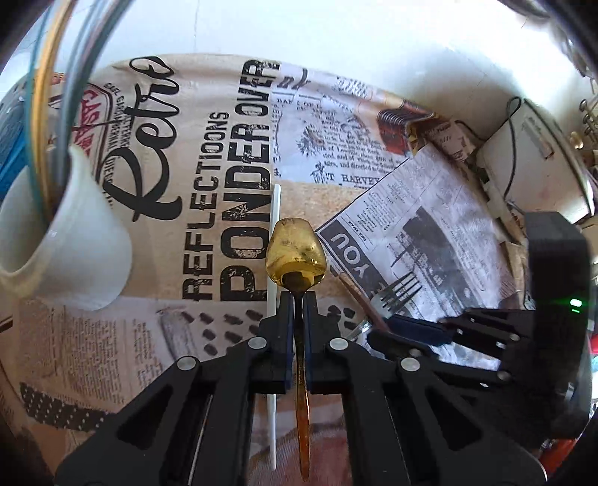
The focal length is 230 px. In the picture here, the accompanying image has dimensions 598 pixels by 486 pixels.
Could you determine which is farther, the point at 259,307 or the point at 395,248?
the point at 395,248

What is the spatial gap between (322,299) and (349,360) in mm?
103

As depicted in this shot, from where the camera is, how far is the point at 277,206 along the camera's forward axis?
0.188 meters

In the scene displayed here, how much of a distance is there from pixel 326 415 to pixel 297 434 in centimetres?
2.7

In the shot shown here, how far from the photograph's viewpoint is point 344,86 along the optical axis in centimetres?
23.7

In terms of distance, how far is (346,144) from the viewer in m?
0.253

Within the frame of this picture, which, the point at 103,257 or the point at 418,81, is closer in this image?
the point at 103,257

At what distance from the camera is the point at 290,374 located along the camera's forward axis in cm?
6.9

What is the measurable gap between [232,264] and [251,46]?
0.844 ft

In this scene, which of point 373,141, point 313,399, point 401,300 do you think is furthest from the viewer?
point 373,141

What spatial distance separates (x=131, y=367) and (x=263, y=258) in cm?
13.5

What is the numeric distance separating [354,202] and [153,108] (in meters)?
0.268

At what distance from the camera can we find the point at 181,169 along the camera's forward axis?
0.607ft

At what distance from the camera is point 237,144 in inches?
8.36

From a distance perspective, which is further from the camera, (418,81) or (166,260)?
(418,81)

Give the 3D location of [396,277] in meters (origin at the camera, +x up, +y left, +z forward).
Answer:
(-0.034, -0.089, 0.197)

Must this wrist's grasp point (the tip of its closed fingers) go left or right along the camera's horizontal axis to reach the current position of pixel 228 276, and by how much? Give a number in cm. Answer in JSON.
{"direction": "left", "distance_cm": 5.1}

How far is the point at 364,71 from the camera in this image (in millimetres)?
248

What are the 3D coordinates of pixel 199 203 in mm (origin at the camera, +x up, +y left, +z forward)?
(31, 84, 178)

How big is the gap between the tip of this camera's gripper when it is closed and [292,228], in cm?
4.2

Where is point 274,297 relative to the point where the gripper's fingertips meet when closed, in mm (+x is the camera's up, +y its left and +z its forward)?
(-6, 18, 31)

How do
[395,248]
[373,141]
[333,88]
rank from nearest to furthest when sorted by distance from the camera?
1. [395,248]
2. [333,88]
3. [373,141]

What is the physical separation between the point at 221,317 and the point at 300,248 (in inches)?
3.05

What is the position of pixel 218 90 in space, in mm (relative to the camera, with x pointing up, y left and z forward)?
(193, 104, 236)

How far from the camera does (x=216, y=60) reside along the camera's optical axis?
18.7 cm

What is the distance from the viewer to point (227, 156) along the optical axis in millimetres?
203

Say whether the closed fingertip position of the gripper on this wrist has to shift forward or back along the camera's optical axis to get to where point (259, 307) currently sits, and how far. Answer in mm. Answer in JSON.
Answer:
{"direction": "forward", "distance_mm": 27}
